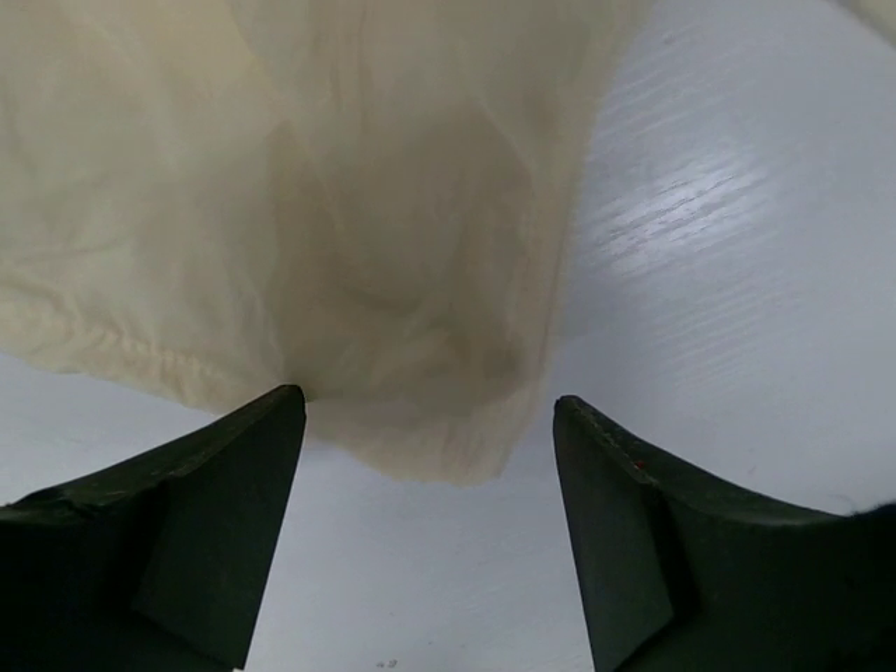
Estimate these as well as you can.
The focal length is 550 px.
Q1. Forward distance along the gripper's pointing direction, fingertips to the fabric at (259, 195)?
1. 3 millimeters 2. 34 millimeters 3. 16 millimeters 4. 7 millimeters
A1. 2. 34 millimeters

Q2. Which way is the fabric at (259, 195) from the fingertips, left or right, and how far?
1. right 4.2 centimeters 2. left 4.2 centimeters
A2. 2. left 4.2 centimeters

